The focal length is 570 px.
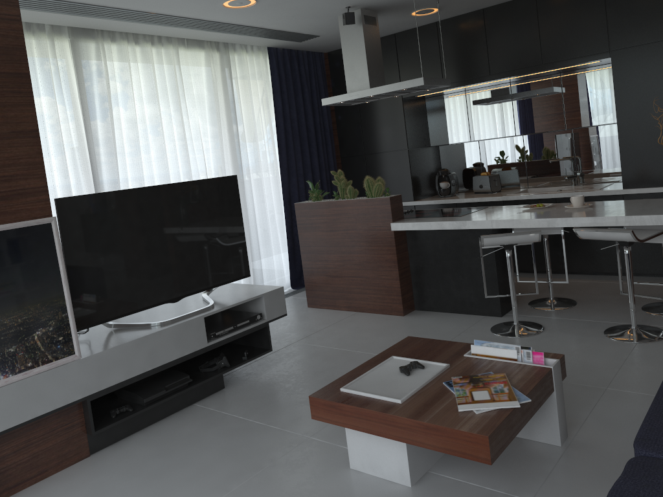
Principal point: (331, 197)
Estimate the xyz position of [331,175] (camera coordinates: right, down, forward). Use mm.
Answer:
(4, -262, 6667)

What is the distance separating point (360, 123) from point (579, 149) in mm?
2297

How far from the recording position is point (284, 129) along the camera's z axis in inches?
238

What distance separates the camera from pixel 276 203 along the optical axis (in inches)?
237

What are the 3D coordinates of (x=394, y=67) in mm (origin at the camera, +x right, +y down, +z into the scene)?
(671, -1382, 6082)

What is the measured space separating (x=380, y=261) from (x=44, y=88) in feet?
9.48

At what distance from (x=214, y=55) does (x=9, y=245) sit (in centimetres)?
331

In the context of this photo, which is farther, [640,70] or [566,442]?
[640,70]

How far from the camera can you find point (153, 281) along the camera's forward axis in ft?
11.0

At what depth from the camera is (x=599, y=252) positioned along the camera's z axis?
16.5 ft

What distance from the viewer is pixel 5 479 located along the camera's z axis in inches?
100

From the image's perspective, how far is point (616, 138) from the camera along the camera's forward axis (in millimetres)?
5436

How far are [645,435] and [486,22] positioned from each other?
4311 millimetres

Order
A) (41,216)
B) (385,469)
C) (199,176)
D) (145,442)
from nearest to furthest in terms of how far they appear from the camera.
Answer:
(385,469), (41,216), (145,442), (199,176)

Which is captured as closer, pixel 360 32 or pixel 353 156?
pixel 360 32

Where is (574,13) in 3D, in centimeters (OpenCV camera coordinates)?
(208, -158, 490)

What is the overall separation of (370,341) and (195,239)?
4.73 ft

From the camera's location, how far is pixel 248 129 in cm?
579

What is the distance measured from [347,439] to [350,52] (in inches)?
135

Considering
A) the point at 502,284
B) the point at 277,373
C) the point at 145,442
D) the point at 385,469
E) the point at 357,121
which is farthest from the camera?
the point at 357,121

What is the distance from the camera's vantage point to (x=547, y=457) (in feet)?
7.64

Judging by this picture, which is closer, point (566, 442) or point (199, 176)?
point (566, 442)

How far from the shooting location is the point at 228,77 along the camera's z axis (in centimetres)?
556
